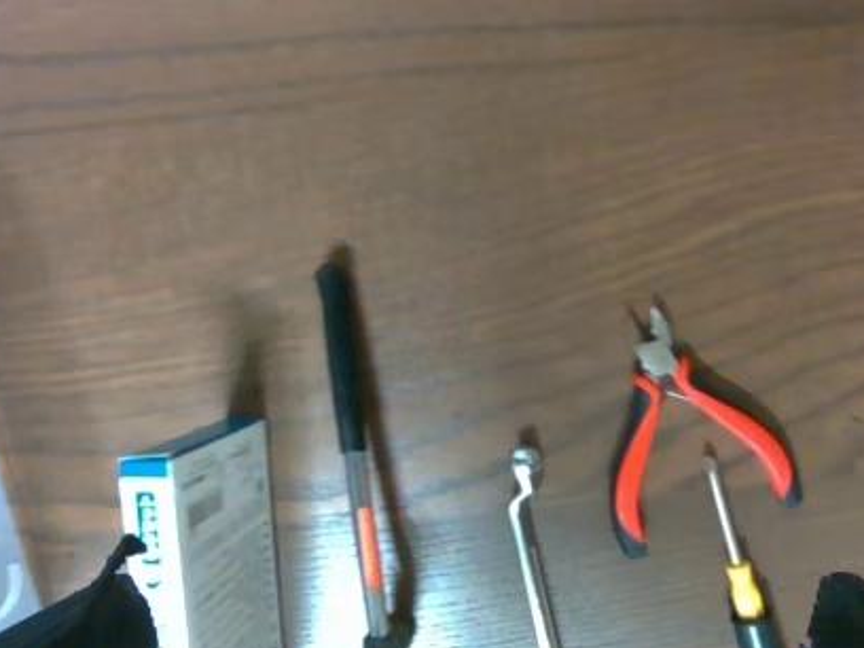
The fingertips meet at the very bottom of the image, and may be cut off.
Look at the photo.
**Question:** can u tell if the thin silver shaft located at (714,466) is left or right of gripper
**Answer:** For the thin silver shaft located at (714,466), it's right.

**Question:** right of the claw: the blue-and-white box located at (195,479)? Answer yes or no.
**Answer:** No

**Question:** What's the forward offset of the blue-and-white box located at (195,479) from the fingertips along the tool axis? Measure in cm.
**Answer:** 14.9 cm.

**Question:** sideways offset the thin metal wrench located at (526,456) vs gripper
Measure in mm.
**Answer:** For the thin metal wrench located at (526,456): 22 mm right.

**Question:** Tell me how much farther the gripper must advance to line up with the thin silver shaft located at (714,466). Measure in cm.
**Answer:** The thin silver shaft located at (714,466): 19.1 cm.

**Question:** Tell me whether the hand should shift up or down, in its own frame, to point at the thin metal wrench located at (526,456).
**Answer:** In gripper coordinates, the vertical direction toward the thin metal wrench located at (526,456) is down.

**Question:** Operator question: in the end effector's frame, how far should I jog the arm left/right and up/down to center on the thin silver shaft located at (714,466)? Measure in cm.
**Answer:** Aligning the claw with the thin silver shaft located at (714,466) in the end effector's frame takes 10.6 cm right and 9.2 cm down.

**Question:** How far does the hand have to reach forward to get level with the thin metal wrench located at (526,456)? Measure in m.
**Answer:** Close to 0.196 m.

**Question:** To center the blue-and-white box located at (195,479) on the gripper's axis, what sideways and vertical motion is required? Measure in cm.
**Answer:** Aligning the claw with the blue-and-white box located at (195,479) in the gripper's frame takes 10.7 cm left and 7.2 cm down.

